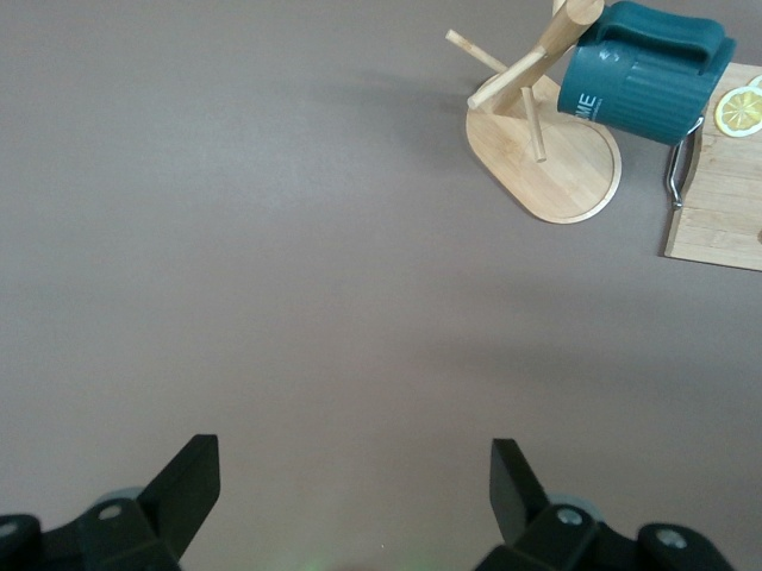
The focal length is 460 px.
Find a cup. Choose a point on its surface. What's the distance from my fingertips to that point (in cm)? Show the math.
Where the fingertips would meet: at (355, 465), depth ≈ 16.4 cm
Cup: at (643, 70), depth ≈ 32.0 cm
Ahead = object depth − fingertip depth = 32.0 − 16.4 = 15.6 cm
Right of the fingertips ≈ 19.2 cm
Down from the fingertips ≈ -21.6 cm
Total distance = √(ahead² + right² + down²) = √(15.6² + 19.2² + (-21.6)²) = 32.8 cm
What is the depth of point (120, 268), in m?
0.648
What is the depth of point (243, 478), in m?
0.692
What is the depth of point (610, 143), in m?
0.580
